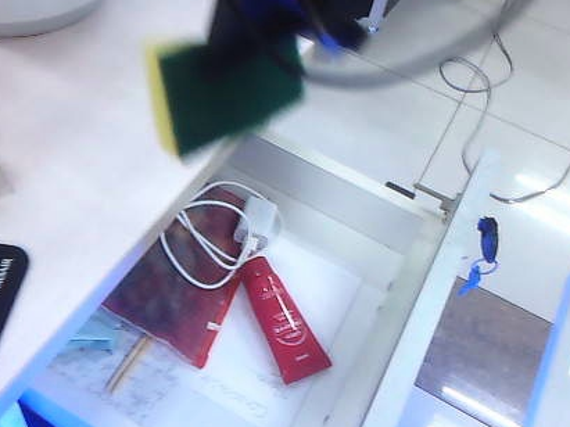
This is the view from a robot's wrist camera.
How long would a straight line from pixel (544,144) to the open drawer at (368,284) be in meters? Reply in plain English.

Around 1.287 metres, point to point.

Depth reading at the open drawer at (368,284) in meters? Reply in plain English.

About 0.653 metres.

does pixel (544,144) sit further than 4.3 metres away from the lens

nope

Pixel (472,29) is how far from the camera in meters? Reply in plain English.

It's about 2.049 metres away.

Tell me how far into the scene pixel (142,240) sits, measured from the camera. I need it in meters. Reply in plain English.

It's 0.449 metres away.

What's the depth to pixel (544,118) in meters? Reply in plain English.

About 1.825 metres from the camera.

